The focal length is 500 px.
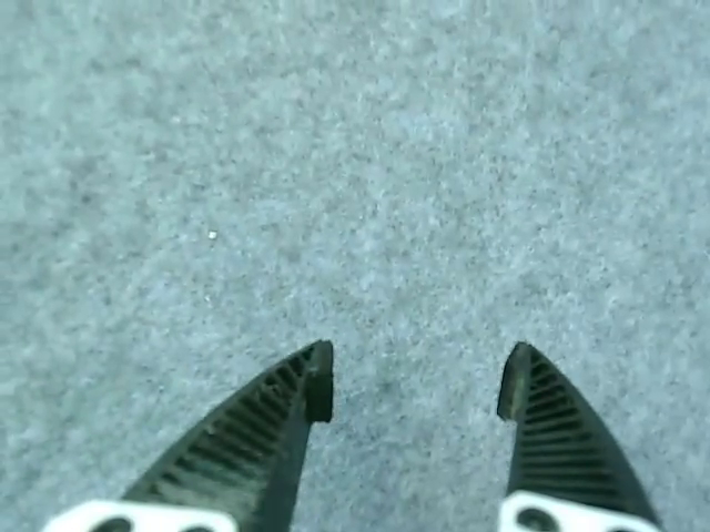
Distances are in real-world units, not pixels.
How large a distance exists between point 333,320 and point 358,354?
12 mm

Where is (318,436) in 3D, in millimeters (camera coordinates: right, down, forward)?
(-13, 46, 137)

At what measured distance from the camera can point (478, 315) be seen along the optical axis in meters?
0.15

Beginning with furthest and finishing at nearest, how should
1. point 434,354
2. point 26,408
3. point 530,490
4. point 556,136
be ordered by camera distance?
point 556,136
point 434,354
point 26,408
point 530,490

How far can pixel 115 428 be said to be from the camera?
12.6 cm

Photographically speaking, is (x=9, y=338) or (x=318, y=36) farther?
(x=318, y=36)

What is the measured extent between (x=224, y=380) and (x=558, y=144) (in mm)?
131

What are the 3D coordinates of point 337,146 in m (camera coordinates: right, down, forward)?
(-0.009, -0.036, 0.152)

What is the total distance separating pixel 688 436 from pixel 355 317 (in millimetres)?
120

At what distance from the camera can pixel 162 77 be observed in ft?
0.47

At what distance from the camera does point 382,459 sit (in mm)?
141

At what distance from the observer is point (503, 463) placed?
0.491 feet

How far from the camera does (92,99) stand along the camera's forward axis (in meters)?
0.14

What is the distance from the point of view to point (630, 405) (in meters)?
0.16

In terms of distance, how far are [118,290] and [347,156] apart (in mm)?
74

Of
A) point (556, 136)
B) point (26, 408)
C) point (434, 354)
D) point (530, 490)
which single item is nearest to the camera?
point (530, 490)

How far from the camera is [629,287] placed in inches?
6.65

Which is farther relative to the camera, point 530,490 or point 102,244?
point 102,244

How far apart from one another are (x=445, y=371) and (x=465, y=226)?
0.05 meters

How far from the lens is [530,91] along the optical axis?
172 mm

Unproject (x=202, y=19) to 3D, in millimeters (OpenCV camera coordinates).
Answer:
(-48, -72, 147)

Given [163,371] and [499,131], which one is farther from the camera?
[499,131]
